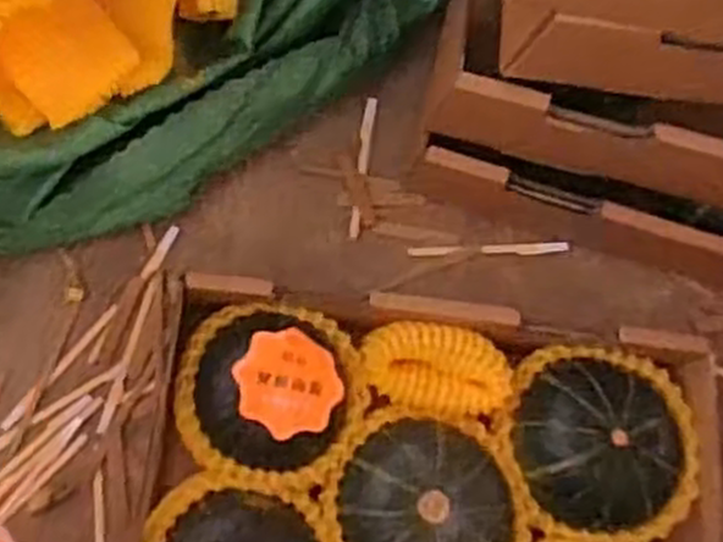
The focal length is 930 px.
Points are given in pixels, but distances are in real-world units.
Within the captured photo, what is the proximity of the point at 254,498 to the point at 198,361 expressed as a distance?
8.2cm

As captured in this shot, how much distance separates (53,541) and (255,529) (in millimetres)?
135

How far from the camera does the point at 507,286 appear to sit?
64.5cm

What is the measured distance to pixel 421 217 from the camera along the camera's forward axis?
637 mm

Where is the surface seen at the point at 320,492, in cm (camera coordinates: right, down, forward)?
(-2.6, 12.5, 53.9)

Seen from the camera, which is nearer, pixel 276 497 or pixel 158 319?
pixel 276 497

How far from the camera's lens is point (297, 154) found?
640mm

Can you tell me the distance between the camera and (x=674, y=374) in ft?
1.934

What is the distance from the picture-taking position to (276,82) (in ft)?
1.934

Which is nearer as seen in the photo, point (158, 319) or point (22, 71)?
point (22, 71)

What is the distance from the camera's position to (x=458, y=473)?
54.0cm

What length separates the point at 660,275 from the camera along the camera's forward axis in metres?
0.650

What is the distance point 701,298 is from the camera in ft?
2.138

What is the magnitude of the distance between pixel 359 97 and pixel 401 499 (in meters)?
0.276

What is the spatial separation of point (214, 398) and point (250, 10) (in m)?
0.234

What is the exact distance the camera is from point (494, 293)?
64.4cm

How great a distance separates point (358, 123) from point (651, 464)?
0.276 meters

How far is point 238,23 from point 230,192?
11.7cm

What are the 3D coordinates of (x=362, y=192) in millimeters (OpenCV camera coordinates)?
(-3, -53, 634)

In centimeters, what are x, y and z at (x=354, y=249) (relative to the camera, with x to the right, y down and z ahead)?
(-0.8, -1.4, 62.0)
